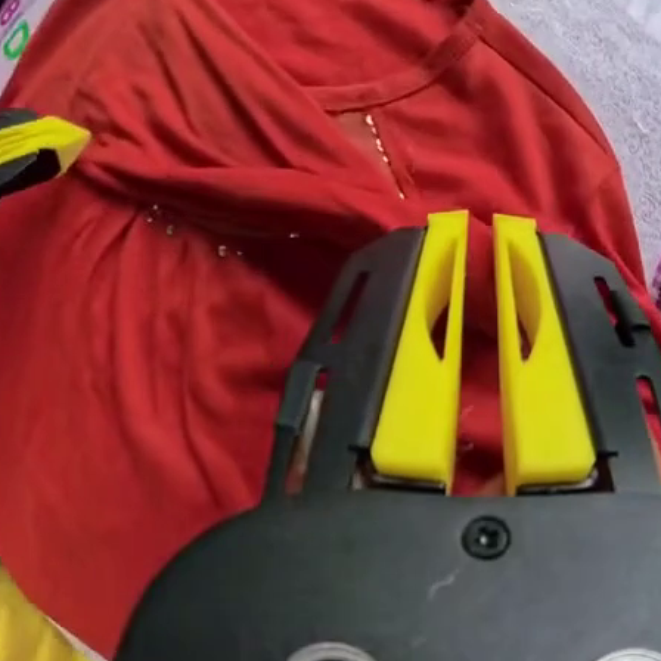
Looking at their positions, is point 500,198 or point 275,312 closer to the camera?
point 500,198

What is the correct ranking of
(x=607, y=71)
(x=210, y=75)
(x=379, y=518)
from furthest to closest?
(x=210, y=75), (x=607, y=71), (x=379, y=518)

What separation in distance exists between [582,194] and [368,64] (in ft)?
0.558

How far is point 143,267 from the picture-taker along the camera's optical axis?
0.291m

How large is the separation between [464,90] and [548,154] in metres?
0.070

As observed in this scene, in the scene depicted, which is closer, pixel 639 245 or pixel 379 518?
pixel 379 518

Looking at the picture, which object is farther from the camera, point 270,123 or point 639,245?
point 270,123

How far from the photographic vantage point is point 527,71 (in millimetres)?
209

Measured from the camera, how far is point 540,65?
20.5 cm

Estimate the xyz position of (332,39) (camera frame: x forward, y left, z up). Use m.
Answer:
(0.250, 0.011, 0.202)

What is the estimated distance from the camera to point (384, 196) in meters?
0.215

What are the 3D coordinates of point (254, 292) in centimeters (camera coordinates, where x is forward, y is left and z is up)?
(26.7, 4.8, 2.2)

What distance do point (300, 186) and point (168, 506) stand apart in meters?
0.247

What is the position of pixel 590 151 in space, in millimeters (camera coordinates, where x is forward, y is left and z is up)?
(196, -154, 104)

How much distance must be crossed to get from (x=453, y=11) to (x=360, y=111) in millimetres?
105

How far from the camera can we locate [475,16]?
208mm

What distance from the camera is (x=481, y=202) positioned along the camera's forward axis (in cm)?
21.7

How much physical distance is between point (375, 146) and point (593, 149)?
0.140 metres

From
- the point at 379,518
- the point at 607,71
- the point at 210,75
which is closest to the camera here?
the point at 379,518

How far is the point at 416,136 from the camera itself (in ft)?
0.775

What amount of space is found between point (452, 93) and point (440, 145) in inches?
1.49

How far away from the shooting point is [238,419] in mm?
276

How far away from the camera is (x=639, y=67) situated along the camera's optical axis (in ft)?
0.633
